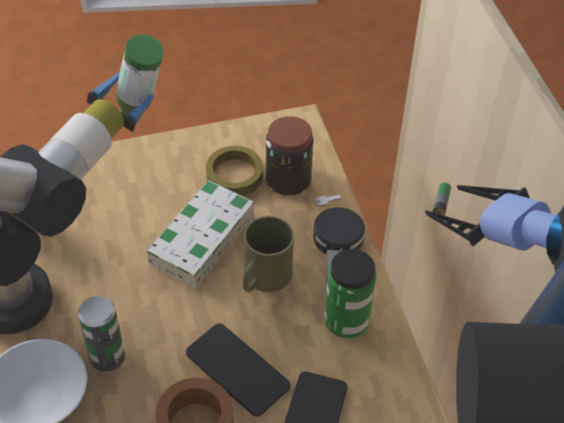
### Could you estimate how far the key at (325, 199) is from the camera in cm? Answer in JSON.
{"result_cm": 170}

### Planning a pinch grasp: is the roll of tape at (237, 155) narrower than the 20 centimeters finger gap? Answer in JSON.
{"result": true}

### Before the grasp: does the jar at (289, 155) fit within a 12 centimeters grip aperture? Answer in JSON.
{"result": true}

### The jar at (289, 155), length end to end in cm? Answer in JSON.
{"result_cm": 14}

